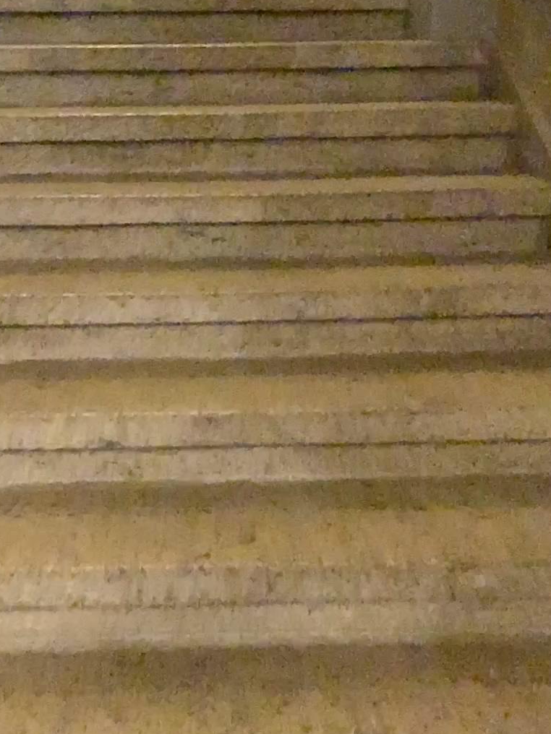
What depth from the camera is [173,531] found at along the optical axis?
1.94 meters

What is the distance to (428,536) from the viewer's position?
193cm

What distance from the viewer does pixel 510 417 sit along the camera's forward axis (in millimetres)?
2163

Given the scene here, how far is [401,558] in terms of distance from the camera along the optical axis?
6.22 ft

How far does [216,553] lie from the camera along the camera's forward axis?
1.88 metres

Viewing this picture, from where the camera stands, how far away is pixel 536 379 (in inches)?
88.2

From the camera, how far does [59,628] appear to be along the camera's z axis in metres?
1.79

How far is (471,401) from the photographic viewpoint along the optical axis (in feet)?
7.21

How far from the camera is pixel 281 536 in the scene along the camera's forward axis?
1919 mm
